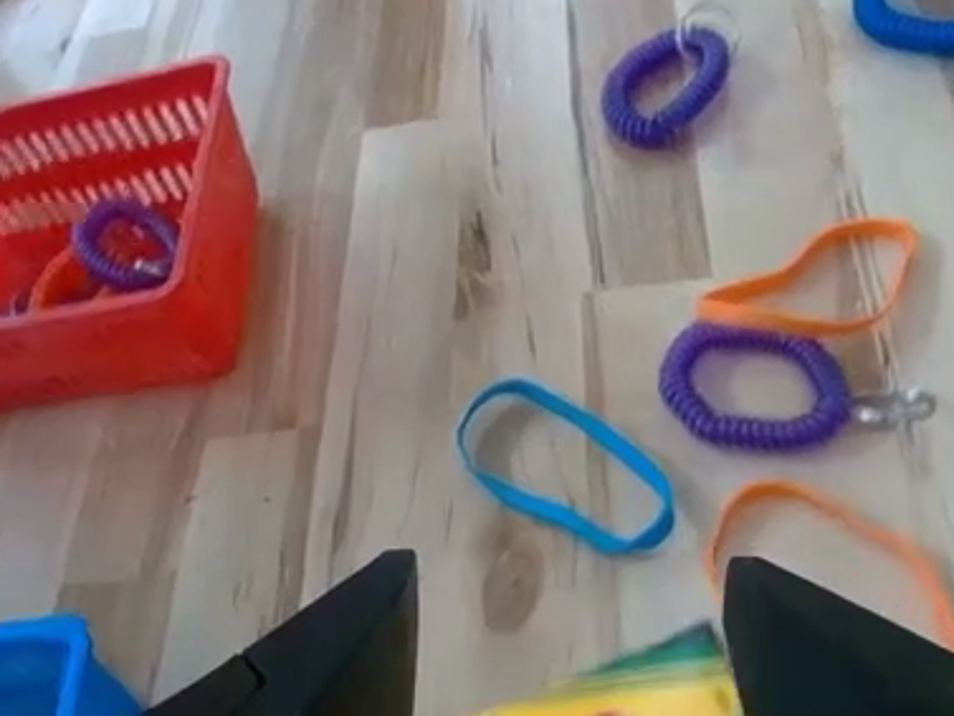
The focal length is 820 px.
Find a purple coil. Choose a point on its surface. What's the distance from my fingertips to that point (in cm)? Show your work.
Where the fingertips would meet: pixel (572, 605), depth ≈ 11.0 cm
Purple coil: pixel (775, 433), depth ≈ 23.2 cm
Ahead = object depth - fingertip depth = 23.2 - 11.0 = 12.2 cm
Right of the fingertips ≈ 6.9 cm
Down from the fingertips ≈ -2.7 cm
Straight-line distance = sqrt(ahead^2 + right^2 + down^2) = sqrt(12.2^2 + 6.9^2 + (-2.7)^2) = 14.3 cm
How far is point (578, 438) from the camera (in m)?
0.25
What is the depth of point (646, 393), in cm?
25.5
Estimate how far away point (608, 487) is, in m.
0.24
